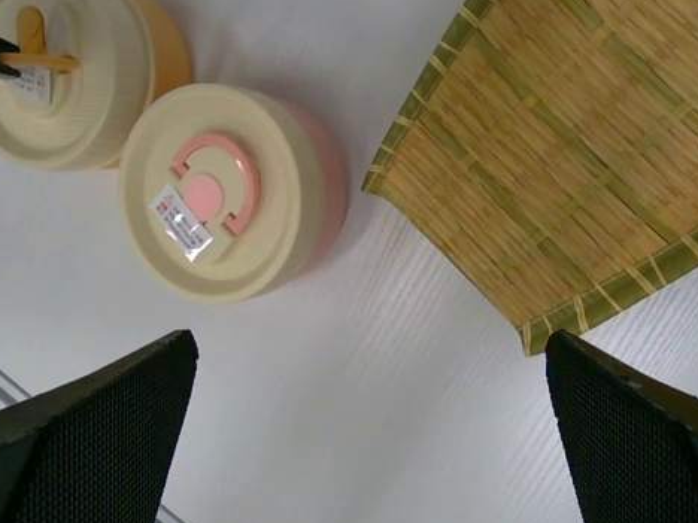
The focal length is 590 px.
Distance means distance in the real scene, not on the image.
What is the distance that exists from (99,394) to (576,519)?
0.304 metres

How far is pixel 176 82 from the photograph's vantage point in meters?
0.358

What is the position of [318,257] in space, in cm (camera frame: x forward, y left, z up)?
(33.7, 1.7, 0.3)

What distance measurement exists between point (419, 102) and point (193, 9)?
17.3 cm

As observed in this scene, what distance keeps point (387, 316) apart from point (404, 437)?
2.97 inches

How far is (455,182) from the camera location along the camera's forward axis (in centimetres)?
29.9

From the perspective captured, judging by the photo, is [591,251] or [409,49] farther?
[409,49]

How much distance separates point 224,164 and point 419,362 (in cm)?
15.7

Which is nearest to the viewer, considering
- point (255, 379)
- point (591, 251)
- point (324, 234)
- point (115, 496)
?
point (115, 496)

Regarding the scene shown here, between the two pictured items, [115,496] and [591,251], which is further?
[591,251]

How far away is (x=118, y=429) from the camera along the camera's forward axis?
4.22 inches

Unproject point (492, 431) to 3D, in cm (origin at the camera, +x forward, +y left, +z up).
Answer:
(33.2, -8.3, -9.8)

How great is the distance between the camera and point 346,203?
0.342 metres

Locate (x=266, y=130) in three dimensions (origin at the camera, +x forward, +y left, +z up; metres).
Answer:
(0.292, 0.041, 0.065)

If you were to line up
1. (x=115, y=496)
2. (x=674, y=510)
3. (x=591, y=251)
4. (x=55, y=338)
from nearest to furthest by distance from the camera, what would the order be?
(x=674, y=510) → (x=115, y=496) → (x=591, y=251) → (x=55, y=338)

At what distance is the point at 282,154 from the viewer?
0.290 m

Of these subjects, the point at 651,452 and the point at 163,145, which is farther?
the point at 163,145

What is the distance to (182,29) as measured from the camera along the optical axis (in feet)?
1.228

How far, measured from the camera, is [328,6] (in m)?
0.335

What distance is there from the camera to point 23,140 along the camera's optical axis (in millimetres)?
357

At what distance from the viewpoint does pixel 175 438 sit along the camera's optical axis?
0.448ft

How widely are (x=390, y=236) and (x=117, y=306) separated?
21.4 cm

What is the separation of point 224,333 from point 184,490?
129 mm
